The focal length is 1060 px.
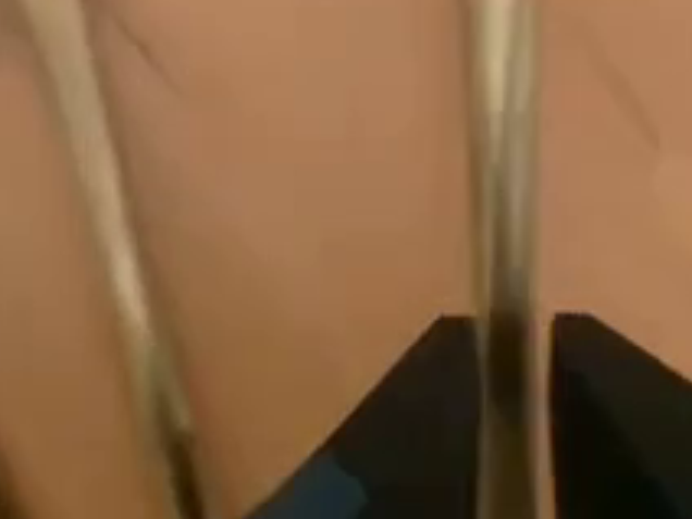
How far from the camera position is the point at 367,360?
137 mm

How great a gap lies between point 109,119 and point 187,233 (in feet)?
0.059

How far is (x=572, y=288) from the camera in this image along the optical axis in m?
0.138

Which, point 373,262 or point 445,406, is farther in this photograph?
point 373,262

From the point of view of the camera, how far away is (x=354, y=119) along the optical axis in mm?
138

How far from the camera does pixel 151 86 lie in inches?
5.45

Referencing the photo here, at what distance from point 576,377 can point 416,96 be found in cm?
5.8

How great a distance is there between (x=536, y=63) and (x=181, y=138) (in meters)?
0.048

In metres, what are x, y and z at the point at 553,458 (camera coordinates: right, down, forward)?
(0.020, 0.019, 0.100)

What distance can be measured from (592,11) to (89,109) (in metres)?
0.068

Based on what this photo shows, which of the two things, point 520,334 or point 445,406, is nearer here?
point 445,406

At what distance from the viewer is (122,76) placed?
13.8 cm

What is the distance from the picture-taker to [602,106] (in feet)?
0.454

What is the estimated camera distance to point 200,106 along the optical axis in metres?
0.138

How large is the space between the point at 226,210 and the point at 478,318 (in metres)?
0.035

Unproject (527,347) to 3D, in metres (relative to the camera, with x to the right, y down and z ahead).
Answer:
(0.023, 0.011, 0.134)

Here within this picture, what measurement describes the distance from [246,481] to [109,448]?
1.8cm

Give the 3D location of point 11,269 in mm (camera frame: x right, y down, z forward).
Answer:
(-42, 1, 138)

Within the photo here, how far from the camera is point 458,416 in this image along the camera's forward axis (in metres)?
0.082

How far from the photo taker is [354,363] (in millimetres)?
137
